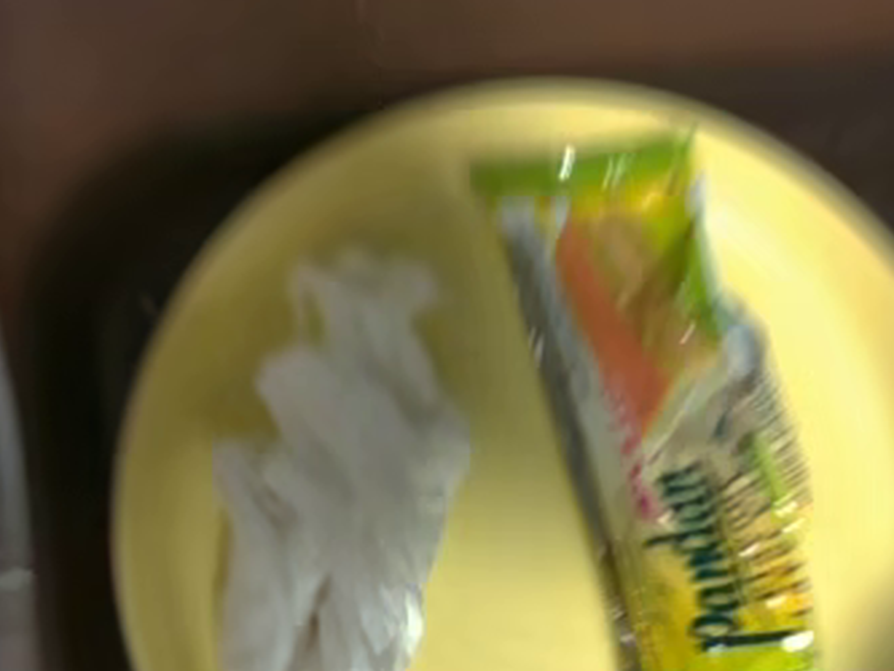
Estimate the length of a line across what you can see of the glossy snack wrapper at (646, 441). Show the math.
True size ≈ 4.9 cm
Opposite edges: (569, 464), (780, 403)
Size in pixels = √((780 − 569)² + (464 − 403)²) = 220 px
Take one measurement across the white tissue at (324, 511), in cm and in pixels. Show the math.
True size ≈ 4.7 cm
Opposite edges: (214, 481), (440, 543)
Size in pixels = √((440 − 214)² + (543 − 481)²) = 234 px
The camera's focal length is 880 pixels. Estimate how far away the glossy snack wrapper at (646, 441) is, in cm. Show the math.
Distance from the camera = focal length × true size ÷ size in pixels = 880 × 4.9 ÷ 220 = 19.6 cm
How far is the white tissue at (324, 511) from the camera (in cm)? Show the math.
Distance from the camera = focal length × true size ÷ size in pixels = 880 × 4.7 ÷ 234 = 17.7 cm
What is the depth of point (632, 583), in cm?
18.7
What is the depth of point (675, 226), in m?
0.20
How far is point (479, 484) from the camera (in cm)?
20.0
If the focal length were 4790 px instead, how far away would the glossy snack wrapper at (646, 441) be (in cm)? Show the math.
Distance from the camera = focal length × true size ÷ size in pixels = 4790 × 4.9 ÷ 220 = 106.7 cm
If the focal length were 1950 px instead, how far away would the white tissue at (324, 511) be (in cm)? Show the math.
Distance from the camera = focal length × true size ÷ size in pixels = 1950 × 4.7 ÷ 234 = 39.2 cm
